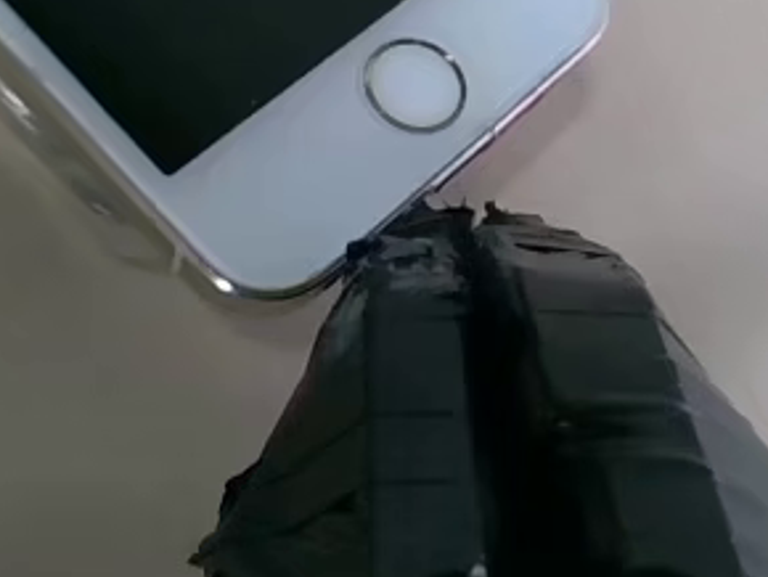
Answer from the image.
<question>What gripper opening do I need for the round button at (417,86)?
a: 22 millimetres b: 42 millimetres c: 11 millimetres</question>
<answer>c: 11 millimetres</answer>
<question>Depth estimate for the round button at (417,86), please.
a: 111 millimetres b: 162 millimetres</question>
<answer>a: 111 millimetres</answer>
